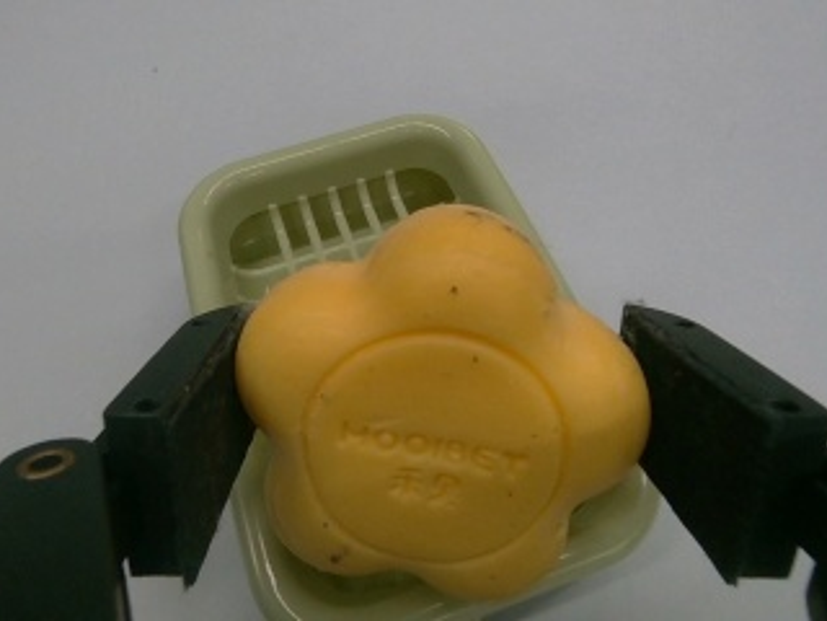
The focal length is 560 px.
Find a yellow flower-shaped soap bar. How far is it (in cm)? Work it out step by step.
Position in the image: (445, 394)
Edge pixels: (298, 274), (556, 556)
Apparent size = sqrt((556 - 298)^2 + (556 - 274)^2) = 382 px
Real size ≈ 5.4 cm
Depth = focal length * real size / apparent size = 560 * 5.4 / 382 = 7.9 cm
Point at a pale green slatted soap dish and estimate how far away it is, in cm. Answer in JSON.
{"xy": [295, 208], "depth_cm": 16.0}
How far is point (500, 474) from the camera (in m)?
0.075
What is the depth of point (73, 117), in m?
0.210
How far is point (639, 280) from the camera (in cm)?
16.6
